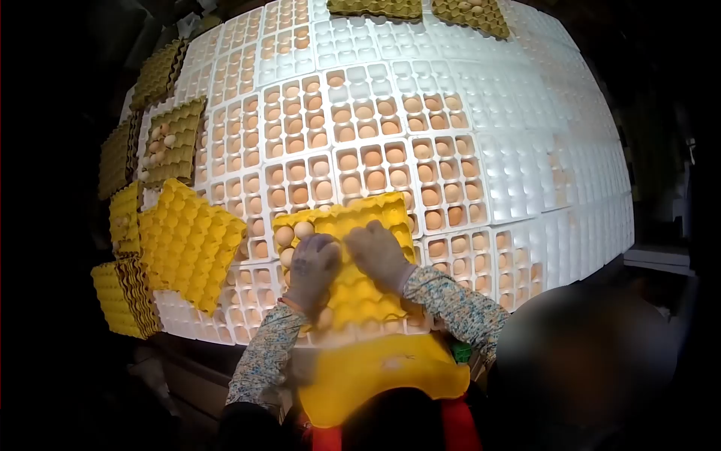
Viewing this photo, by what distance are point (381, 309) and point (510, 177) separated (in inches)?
18.82

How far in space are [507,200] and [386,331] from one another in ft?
1.52

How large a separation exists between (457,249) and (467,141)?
11.15 inches

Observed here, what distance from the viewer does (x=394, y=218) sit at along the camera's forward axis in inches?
19.85

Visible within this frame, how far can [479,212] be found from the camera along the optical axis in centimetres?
53.3

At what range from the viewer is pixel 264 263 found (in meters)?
0.55

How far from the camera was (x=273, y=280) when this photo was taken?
54.9cm

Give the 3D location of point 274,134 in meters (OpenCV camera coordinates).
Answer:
(-0.213, -0.228, 0.573)

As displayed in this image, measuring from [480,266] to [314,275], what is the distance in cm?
42.7

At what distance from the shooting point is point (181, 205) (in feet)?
1.62

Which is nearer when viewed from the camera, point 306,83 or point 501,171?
point 501,171

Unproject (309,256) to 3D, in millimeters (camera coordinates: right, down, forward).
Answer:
(-81, 71, 422)

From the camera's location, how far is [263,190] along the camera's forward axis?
55.0cm

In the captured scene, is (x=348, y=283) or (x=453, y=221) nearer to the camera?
(x=348, y=283)

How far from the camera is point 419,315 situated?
54.0 centimetres

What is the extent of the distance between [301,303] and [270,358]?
12.4cm

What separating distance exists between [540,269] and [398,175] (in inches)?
19.52

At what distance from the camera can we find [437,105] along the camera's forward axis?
545 millimetres

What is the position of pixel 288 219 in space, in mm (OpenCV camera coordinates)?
(-147, 1, 510)

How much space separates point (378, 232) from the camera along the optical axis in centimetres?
43.2
